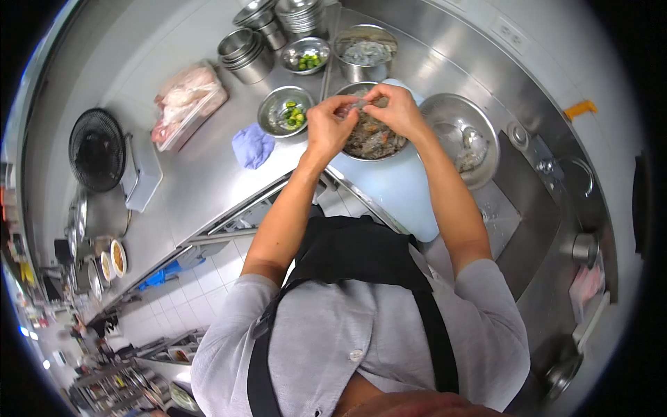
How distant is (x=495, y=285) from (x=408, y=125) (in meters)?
0.292

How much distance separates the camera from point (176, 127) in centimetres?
61.0

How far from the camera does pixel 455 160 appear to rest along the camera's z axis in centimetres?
50.4

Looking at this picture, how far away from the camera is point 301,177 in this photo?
37.6 cm

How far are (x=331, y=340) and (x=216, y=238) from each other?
0.974 meters

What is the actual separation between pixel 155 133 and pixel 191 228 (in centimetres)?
40.4

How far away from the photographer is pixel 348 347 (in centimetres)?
16.2

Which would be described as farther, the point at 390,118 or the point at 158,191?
the point at 158,191

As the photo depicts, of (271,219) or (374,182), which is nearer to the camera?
(271,219)

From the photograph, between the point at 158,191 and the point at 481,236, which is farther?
the point at 158,191

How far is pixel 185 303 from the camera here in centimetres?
170.5

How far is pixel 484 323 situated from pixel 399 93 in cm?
36.9

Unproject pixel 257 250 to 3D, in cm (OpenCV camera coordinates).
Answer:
(-11.8, 8.0, 36.4)

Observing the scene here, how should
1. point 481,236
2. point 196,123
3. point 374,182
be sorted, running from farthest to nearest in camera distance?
point 196,123 → point 374,182 → point 481,236

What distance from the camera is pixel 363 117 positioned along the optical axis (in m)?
0.445

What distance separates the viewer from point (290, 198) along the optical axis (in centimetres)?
37.5

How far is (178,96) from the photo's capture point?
0.522m

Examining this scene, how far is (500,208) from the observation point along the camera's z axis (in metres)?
0.736

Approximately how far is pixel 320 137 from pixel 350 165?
22.3 centimetres

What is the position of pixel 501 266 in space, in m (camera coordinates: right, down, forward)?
(0.882, 0.300, 0.744)

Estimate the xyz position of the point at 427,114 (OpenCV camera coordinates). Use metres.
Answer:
(0.272, -0.237, 0.472)

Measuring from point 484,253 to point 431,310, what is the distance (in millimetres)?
180

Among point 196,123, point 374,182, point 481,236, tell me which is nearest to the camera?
point 481,236
